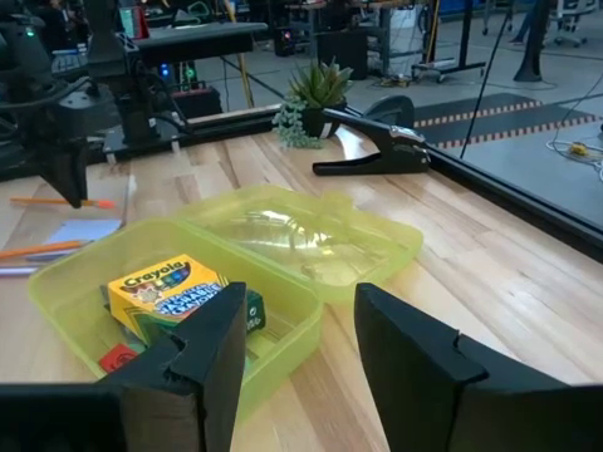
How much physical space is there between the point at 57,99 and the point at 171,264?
0.748 feet

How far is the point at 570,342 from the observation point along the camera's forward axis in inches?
11.02

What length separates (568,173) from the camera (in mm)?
2194

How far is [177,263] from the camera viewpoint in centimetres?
33.1

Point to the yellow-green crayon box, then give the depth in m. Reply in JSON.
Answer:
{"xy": [163, 291], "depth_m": 0.295}

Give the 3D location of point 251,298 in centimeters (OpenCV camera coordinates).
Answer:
(-3.5, 5.1, 28.3)

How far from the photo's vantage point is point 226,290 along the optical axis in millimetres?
99

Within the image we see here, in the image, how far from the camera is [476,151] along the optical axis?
8.336 feet

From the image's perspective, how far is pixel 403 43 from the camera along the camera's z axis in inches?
159.77

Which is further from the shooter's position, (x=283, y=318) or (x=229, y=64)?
(x=229, y=64)

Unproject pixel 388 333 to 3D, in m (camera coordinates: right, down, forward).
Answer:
(0.018, 0.022, 0.084)

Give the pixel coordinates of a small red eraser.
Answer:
(119,358)

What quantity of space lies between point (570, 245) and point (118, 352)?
38.2 centimetres

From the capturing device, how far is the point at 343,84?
2.003ft

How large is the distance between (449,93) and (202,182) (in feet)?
11.826

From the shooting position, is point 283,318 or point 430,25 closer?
point 283,318

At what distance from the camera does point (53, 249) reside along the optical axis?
408 millimetres

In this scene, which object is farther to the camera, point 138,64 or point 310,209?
point 138,64

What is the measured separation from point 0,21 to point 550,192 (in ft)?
7.293
